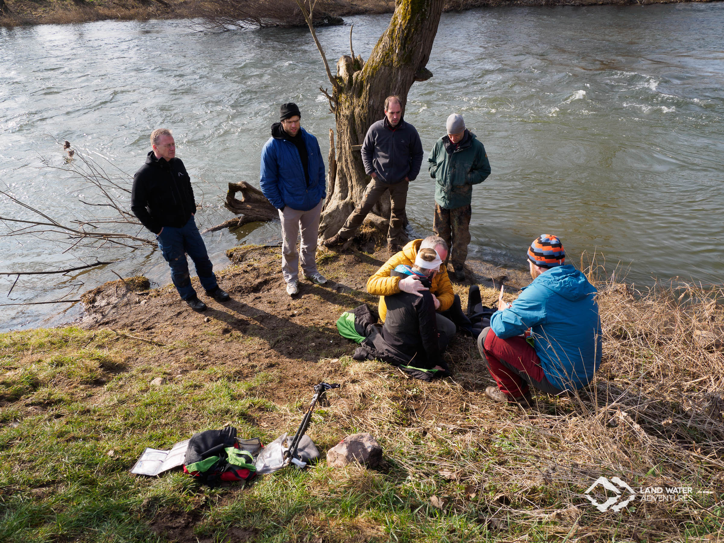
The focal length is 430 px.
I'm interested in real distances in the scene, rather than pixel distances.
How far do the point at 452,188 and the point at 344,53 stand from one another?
16.4 metres

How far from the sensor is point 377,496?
2.84 metres

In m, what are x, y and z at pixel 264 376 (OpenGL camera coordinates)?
(-0.96, -1.04, -4.27)

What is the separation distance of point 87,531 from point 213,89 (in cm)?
1613

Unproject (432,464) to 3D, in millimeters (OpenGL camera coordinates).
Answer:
(499, -1369, -3080)

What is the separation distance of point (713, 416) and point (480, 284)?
335 centimetres

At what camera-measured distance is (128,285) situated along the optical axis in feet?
21.4

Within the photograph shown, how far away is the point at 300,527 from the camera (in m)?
2.64

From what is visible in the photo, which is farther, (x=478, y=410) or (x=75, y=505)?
(x=478, y=410)

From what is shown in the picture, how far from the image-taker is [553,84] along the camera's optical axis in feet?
49.0

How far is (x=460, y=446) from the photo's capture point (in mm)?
3180

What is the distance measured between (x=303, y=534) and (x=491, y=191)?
8.49 metres

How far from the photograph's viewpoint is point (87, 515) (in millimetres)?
2676

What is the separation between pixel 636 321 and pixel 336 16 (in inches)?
1130

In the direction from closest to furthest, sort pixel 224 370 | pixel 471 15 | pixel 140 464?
pixel 140 464 → pixel 224 370 → pixel 471 15

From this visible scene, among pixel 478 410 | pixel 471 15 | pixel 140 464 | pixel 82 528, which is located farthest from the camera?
pixel 471 15

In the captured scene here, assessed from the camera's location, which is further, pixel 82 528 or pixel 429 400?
pixel 429 400

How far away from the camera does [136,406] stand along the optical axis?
3736 millimetres

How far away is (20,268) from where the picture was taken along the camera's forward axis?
7.72m

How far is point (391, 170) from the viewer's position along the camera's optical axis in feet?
19.5

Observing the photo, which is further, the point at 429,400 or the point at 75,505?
the point at 429,400

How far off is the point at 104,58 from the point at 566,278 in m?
23.8

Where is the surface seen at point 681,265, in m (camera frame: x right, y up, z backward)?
(5.20, 0.09, -7.07)
